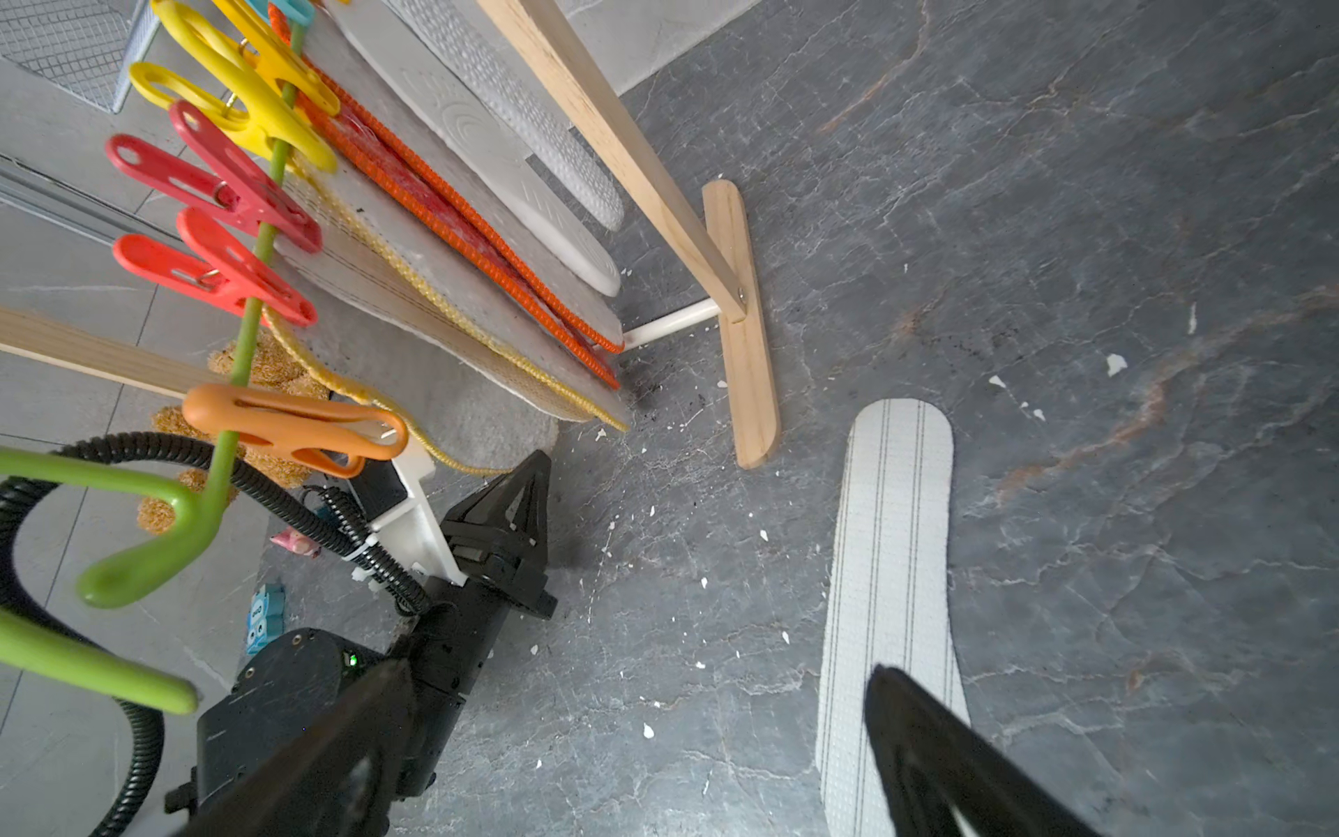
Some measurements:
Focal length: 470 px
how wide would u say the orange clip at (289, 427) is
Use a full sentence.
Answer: The breadth of the orange clip at (289, 427) is about 2.0 centimeters.
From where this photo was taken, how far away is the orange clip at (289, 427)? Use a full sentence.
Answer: The orange clip at (289, 427) appears at a camera distance of 14.7 centimeters.
